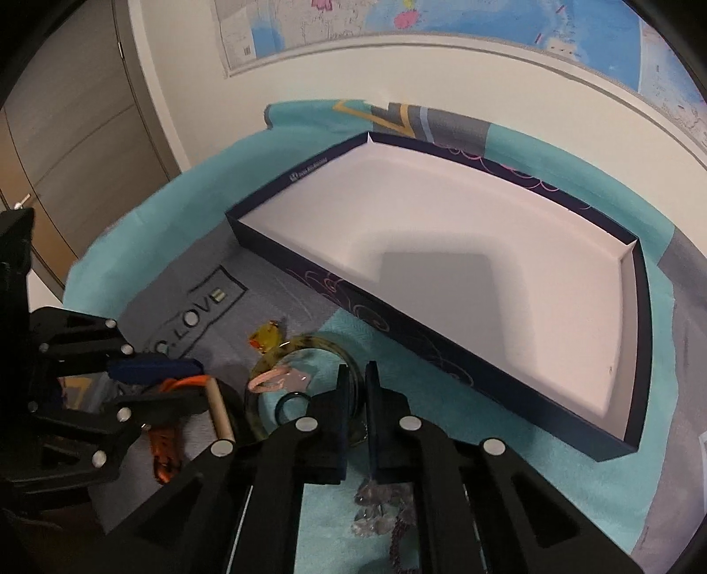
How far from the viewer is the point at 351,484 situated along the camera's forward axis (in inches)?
4.04

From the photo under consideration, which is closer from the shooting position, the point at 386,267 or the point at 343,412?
the point at 343,412

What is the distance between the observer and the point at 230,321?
0.163 m

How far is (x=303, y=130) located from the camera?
391 millimetres

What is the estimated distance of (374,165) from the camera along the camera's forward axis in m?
0.255

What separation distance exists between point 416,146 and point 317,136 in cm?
20.5

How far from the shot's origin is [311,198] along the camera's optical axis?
8.95 inches

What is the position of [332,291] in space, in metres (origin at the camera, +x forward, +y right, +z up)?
(0.146, -0.012, 0.008)

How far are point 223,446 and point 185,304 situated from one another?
5.83 inches

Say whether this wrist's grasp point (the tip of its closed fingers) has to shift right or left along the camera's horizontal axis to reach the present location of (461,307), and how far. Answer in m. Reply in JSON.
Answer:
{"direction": "right", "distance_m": 0.061}

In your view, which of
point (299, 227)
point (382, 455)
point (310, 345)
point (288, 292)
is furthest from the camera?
point (299, 227)

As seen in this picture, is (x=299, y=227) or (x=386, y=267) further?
(x=299, y=227)

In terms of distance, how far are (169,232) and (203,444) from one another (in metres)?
0.237

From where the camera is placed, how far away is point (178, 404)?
108mm

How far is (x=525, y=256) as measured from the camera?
0.540 feet

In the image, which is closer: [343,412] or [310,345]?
[343,412]

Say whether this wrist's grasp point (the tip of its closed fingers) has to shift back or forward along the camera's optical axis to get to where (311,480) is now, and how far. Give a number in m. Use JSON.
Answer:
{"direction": "back", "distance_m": 0.063}

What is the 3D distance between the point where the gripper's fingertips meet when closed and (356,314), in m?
0.037

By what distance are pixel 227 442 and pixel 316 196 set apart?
21.4cm

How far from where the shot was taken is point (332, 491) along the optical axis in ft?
0.332

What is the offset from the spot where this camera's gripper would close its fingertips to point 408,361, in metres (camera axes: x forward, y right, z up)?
(0.006, 0.026, 0.008)

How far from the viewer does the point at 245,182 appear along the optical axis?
0.279 m

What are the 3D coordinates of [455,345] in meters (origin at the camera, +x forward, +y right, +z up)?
(0.104, 0.041, -0.017)

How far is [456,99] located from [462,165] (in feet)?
0.409

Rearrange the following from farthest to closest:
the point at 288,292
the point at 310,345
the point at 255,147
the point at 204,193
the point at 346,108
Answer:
the point at 255,147
the point at 346,108
the point at 204,193
the point at 288,292
the point at 310,345

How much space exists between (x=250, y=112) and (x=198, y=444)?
0.688 meters

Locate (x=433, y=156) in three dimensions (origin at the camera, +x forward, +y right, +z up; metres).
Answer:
(0.229, 0.077, 0.147)
